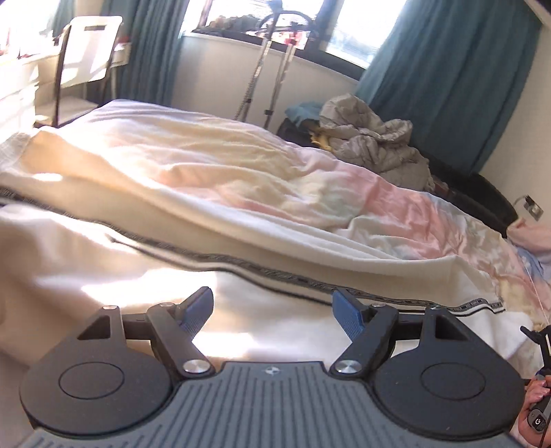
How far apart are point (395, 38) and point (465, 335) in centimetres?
169.6

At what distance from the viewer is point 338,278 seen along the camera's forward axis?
0.955ft

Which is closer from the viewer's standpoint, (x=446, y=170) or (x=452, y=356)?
(x=452, y=356)

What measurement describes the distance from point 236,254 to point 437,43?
6.015 ft

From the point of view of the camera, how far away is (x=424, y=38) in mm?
1057

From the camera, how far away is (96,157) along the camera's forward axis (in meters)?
0.242

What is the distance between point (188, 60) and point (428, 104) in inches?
64.27

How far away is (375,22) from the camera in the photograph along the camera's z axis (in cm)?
122.3

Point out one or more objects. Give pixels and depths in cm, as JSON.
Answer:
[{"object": "bed", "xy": [430, 221], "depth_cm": 59.8}, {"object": "white garment", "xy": [241, 241], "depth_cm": 26.6}]

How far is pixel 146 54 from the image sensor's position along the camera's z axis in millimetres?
1270

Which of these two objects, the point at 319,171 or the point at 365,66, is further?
the point at 365,66

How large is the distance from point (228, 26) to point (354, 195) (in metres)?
1.684

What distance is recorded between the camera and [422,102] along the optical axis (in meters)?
1.357

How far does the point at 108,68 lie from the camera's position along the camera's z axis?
94.5 cm

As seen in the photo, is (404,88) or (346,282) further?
(404,88)

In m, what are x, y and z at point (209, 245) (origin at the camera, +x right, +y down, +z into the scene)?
(-0.064, 0.015, 0.261)

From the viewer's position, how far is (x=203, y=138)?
458 millimetres

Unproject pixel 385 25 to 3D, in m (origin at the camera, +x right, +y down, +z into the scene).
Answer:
(0.775, -1.403, 1.219)
